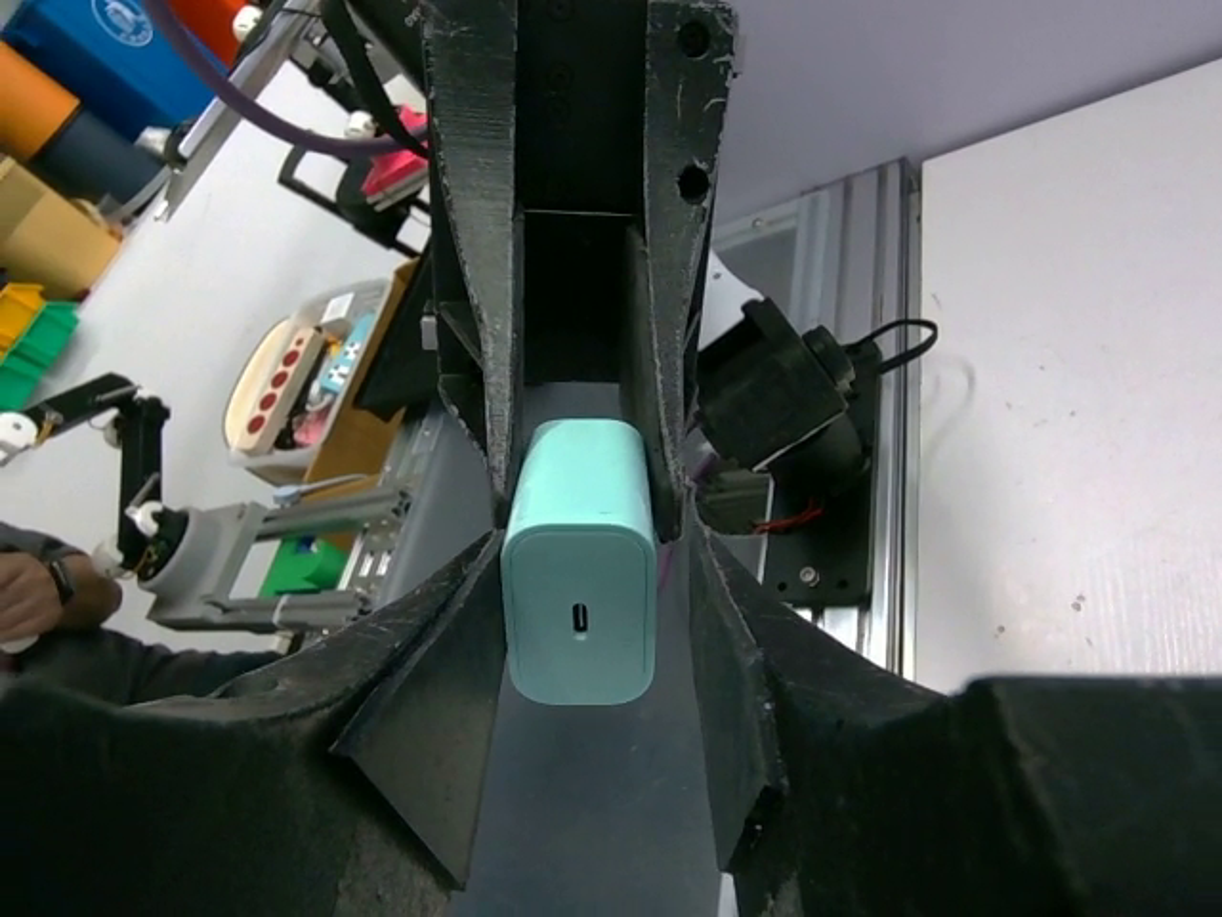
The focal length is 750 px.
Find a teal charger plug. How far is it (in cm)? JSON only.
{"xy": [579, 553], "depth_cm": 12.8}
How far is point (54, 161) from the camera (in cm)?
218.1
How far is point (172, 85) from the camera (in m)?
2.409
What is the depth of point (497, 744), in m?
0.568
